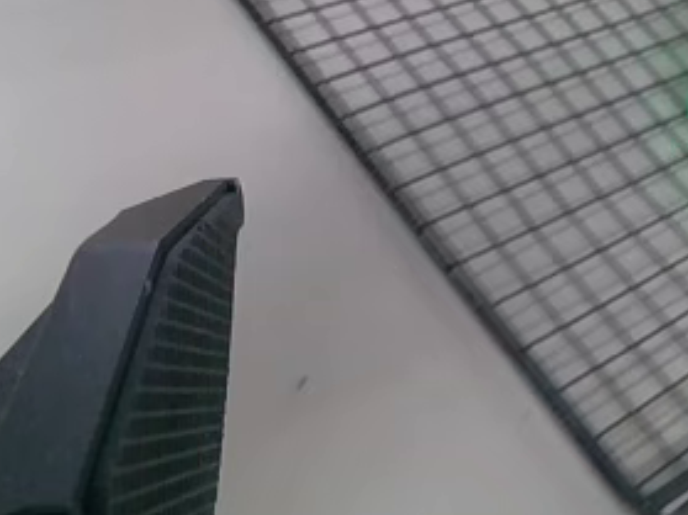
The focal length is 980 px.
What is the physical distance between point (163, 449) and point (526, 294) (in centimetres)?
18.1

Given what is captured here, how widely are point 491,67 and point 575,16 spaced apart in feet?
0.147

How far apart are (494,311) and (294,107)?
0.078 metres

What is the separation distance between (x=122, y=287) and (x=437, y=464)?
0.493 feet

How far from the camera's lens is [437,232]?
24.9 cm

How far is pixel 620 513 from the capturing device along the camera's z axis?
0.217 metres

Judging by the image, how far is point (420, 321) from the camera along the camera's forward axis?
0.234 meters

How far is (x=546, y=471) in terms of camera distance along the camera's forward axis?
0.720 feet

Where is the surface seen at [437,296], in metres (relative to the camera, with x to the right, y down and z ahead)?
(0.023, 0.009, 0.239)

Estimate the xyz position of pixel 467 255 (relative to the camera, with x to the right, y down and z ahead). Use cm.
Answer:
(3.2, -0.1, 24.6)

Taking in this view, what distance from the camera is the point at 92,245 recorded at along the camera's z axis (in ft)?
0.266

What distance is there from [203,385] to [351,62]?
203mm

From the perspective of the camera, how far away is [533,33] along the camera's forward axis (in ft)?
0.989

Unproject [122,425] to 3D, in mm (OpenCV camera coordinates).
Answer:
(-15, 11, 67)

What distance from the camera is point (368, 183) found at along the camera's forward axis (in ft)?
0.831

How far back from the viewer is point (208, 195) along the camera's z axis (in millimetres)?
96

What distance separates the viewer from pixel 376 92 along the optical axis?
27.2 cm
